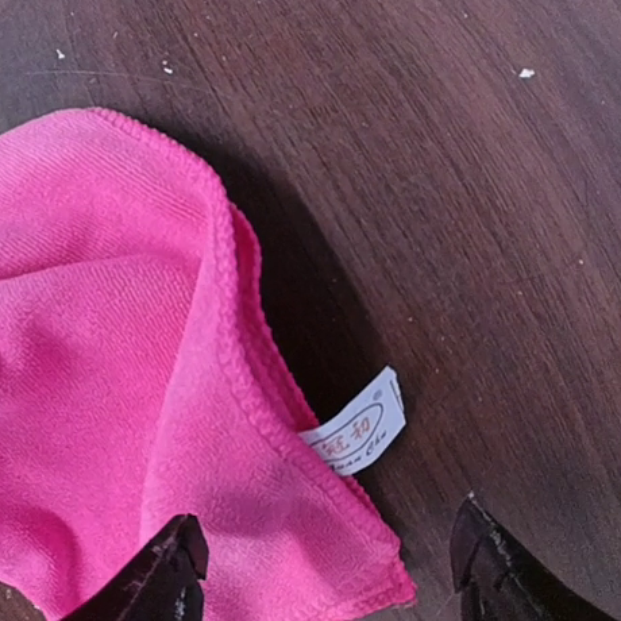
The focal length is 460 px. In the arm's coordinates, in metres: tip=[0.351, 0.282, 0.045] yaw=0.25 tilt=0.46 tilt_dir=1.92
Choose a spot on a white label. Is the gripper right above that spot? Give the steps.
White label: at (357, 432)
Going straight down, the gripper lands at: (332, 511)
Error right in the picture ≈ 0.006 m
Error up in the picture ≈ 0.021 m
Picture right, in the arm's axes = (cos(yaw), sin(yaw)) = (cos(0.25), sin(0.25)) = (0.969, 0.247)
Picture up, in the arm's axes = (-sin(yaw), cos(yaw)) = (-0.247, 0.969)
Move = error right × picture right + error up × picture up = 0.006 × (0.969, 0.247) + 0.021 × (-0.247, 0.969) = (0.001, 0.022) m
Goal = tip + move = (0.351, 0.282) + (0.001, 0.022) = (0.352, 0.304) m
Distance to move = √(0.001² + 0.022²) = 0.022 m
Lined up (within 0.02 m)? 0.022 ≥ 0.02, so no
